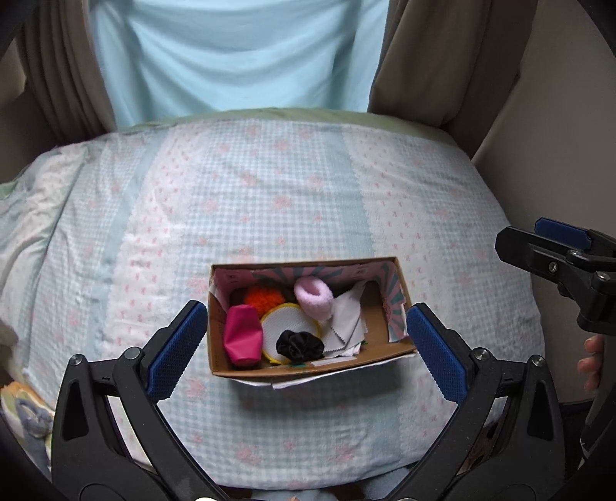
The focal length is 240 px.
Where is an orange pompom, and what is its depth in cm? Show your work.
Pixel: (264, 298)
Edge pixels: (254, 285), (270, 309)
Size in the image = √((270 - 254)² + (309 - 285)²) = 29 px
Physical size ≈ 4.9 cm
Distance = focal length × physical size / size in the image = 240 × 4.9 / 29 = 40.6 cm
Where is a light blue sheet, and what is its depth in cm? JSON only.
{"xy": [169, 58], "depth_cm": 66.1}
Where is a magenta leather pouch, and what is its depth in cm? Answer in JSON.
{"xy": [242, 336], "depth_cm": 34.3}
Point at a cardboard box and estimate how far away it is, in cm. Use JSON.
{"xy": [385, 298], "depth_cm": 43.2}
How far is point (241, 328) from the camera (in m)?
0.349
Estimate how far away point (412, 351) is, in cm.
32.1
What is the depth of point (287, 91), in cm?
92.1
